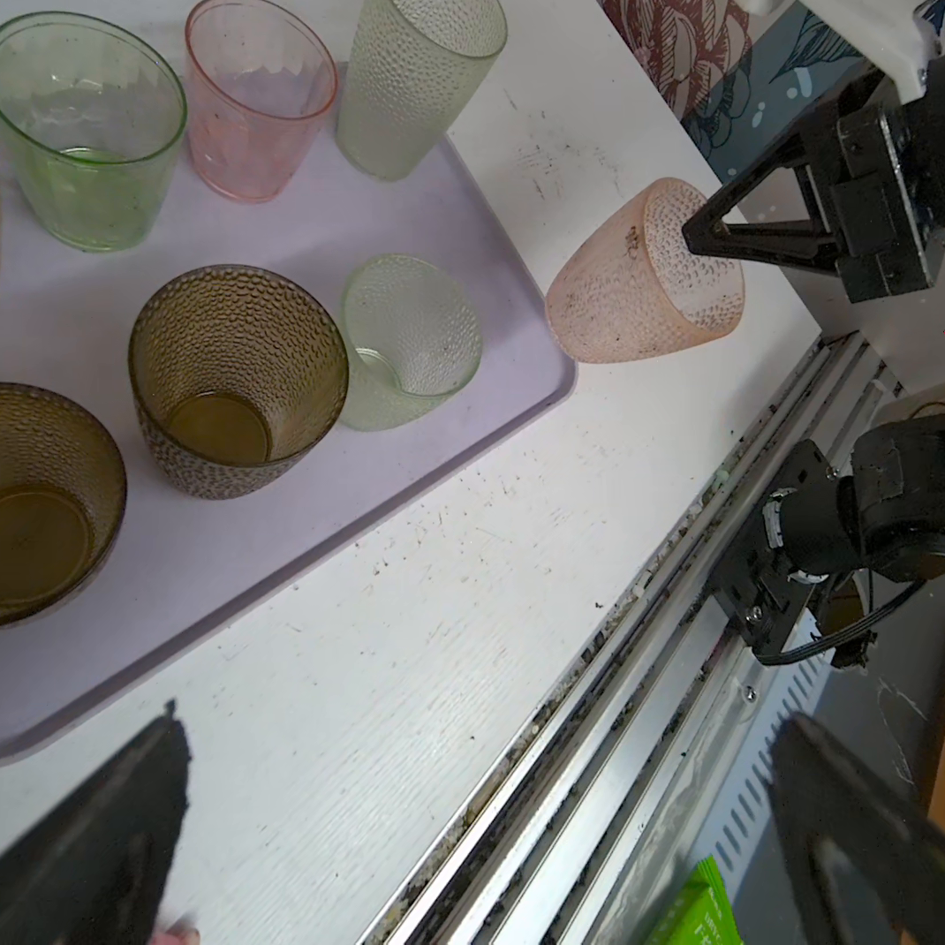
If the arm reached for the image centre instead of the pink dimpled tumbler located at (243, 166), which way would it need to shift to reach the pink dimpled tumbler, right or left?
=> Left
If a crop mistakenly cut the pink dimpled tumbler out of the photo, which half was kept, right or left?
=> Right
